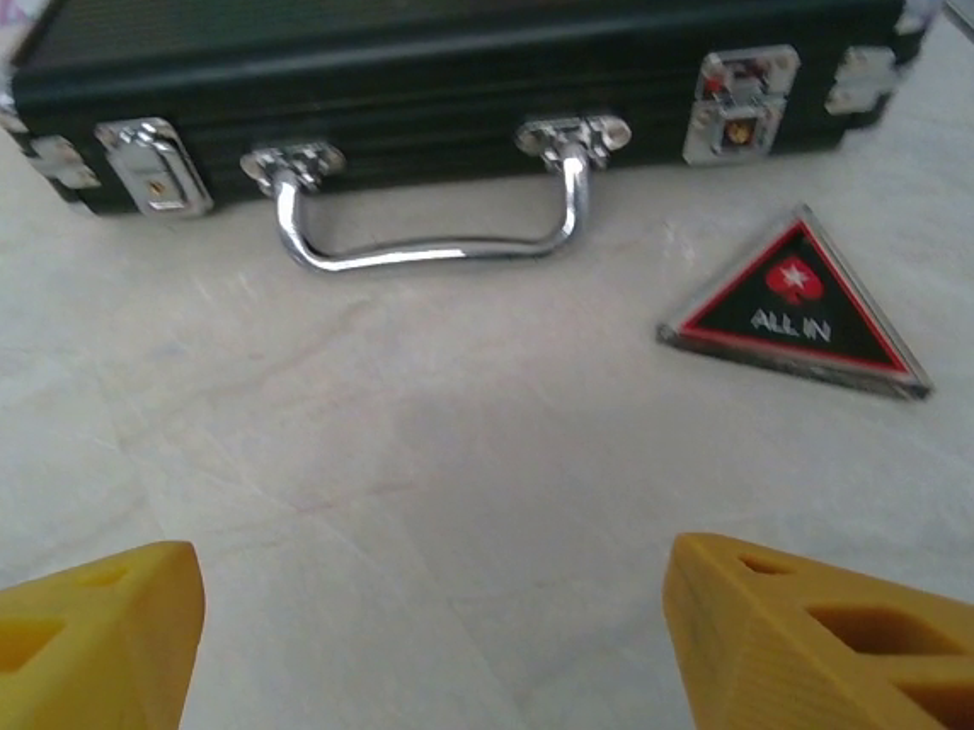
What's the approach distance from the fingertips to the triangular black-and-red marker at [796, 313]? approximately 4.2 in
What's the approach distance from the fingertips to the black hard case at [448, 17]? approximately 6.0 in
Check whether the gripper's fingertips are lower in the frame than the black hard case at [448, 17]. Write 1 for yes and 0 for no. 1
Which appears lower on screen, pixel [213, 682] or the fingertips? pixel [213, 682]
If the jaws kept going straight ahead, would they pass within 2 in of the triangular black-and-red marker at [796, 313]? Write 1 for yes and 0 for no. 0
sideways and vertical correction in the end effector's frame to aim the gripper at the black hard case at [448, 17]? 0.2 in to the right and 2.6 in up
